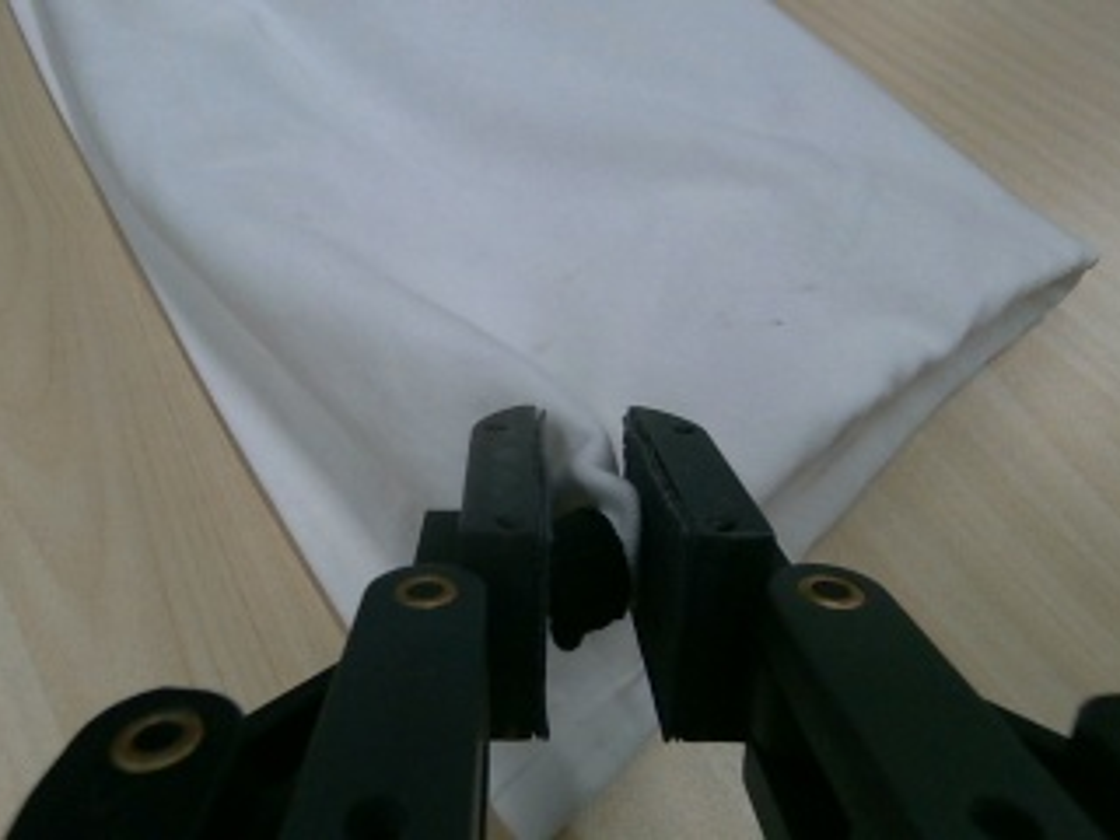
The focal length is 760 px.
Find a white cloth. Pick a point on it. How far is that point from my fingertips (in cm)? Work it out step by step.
Where the fingertips would meet: pixel (569, 479), depth ≈ 11.2 cm
White cloth: pixel (586, 208), depth ≈ 17.9 cm
Forward = object depth - fingertip depth = 17.9 - 11.2 = 6.7 cm
Right of the fingertips ≈ 0.9 cm
Down from the fingertips ≈ -5.9 cm
Distance = sqrt(forward^2 + right^2 + down^2) = sqrt(6.7^2 + 0.9^2 + (-5.9)^2) = 9.0 cm
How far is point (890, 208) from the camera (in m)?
0.18
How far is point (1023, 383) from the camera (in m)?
0.17
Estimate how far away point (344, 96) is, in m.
0.20
